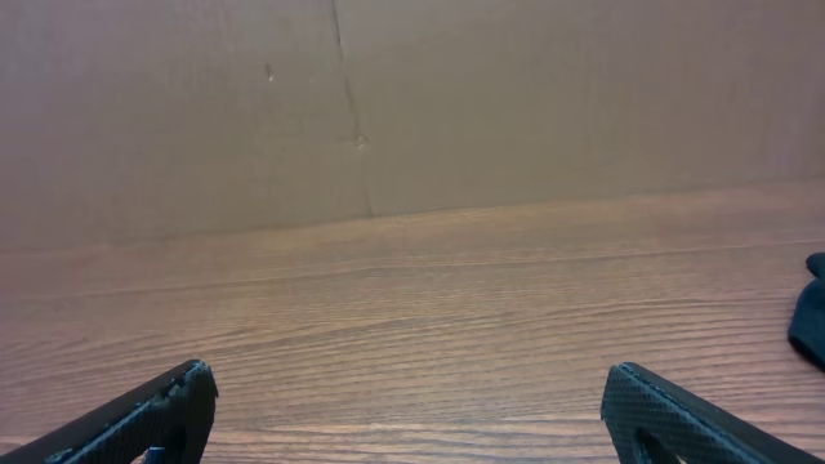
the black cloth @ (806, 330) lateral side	right
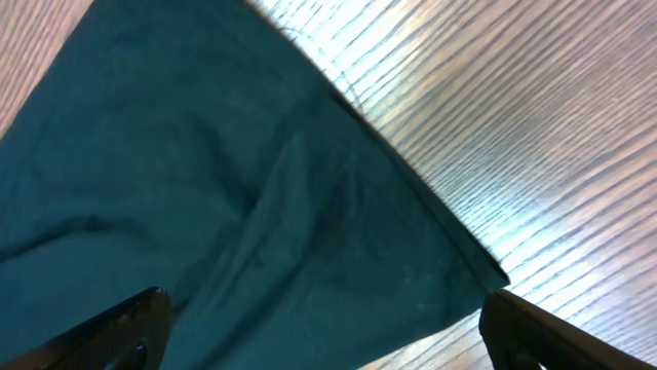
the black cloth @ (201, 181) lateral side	left
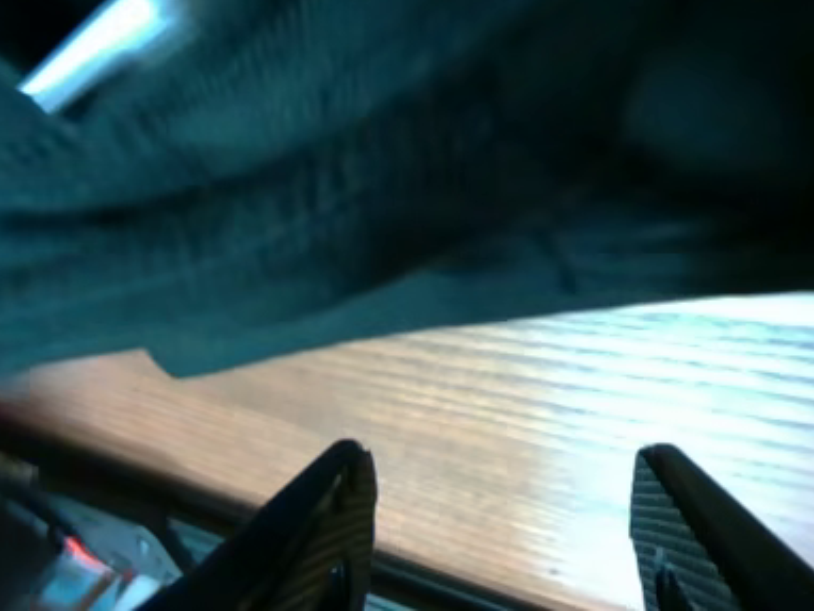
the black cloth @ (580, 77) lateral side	right
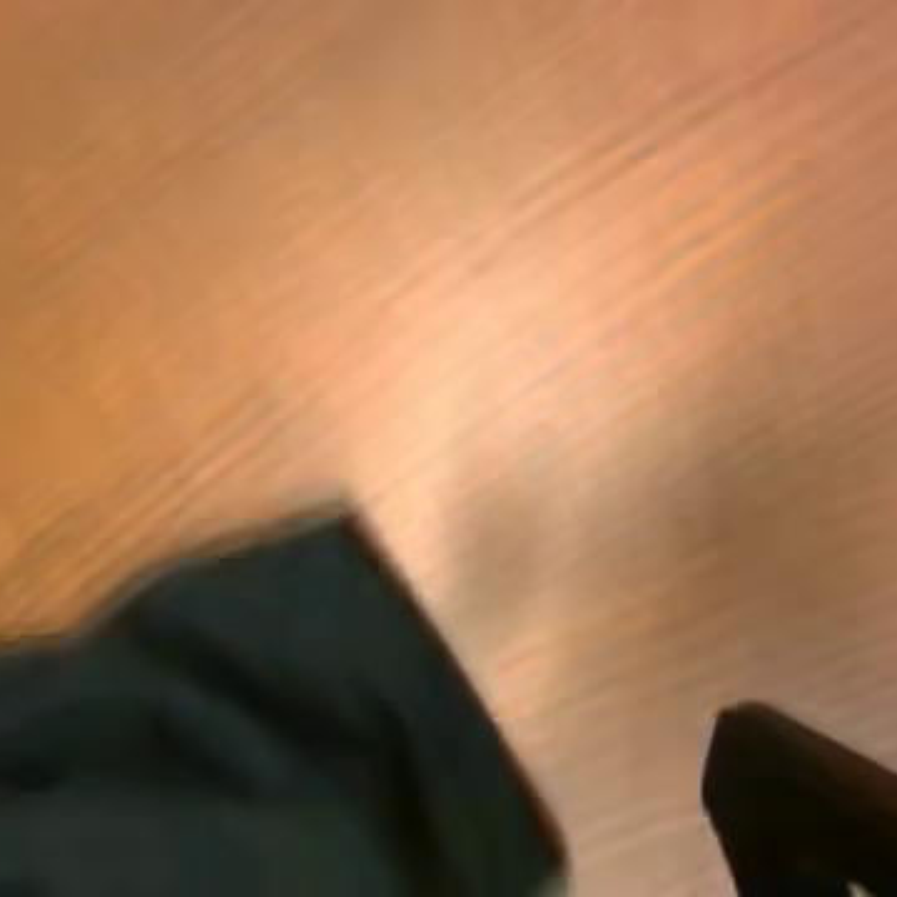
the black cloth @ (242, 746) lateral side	left
